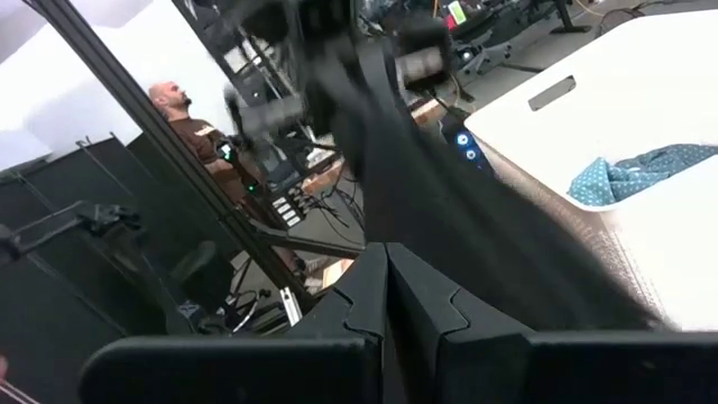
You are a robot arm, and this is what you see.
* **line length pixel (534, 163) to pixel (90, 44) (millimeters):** 747
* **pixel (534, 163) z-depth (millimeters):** 623
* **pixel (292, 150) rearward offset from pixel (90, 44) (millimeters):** 1325
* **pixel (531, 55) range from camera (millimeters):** 3720
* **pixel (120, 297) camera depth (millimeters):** 2396
